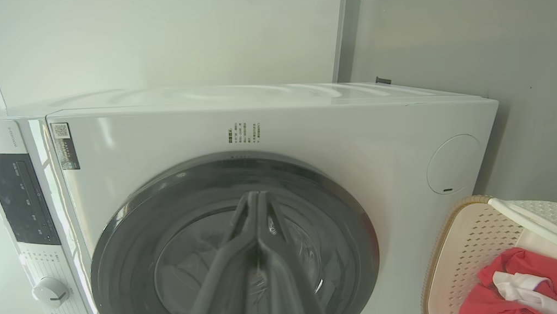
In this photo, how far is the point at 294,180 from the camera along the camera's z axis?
407 mm

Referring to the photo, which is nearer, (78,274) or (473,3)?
(78,274)

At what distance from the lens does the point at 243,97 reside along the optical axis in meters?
0.49

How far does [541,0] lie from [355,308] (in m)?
0.59

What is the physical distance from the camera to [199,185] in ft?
1.27

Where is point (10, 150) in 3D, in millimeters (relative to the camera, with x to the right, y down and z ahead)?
(-418, -12, 400)

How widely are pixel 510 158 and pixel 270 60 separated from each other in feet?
2.36

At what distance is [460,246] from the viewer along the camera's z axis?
0.43 meters

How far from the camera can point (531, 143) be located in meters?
0.43

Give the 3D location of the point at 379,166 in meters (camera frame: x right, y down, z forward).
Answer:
(0.167, 0.017, 0.452)

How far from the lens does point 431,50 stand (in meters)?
0.66

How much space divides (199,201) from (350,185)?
0.810 feet

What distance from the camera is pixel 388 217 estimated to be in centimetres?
48.3

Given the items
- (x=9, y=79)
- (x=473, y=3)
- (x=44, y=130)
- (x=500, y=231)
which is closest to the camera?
(x=44, y=130)

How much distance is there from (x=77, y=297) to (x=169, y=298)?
8.00 inches

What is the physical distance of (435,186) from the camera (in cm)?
47.9

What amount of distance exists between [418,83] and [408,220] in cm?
37.7

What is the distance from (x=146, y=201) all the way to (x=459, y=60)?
64.8 cm

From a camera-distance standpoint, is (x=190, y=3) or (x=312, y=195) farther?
(x=190, y=3)

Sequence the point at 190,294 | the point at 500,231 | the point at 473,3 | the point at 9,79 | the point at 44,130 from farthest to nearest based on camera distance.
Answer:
1. the point at 9,79
2. the point at 473,3
3. the point at 190,294
4. the point at 500,231
5. the point at 44,130

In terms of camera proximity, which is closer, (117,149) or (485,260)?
(117,149)

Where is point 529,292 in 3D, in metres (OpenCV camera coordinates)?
(0.348, 0.185, 0.347)

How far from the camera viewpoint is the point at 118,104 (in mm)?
405
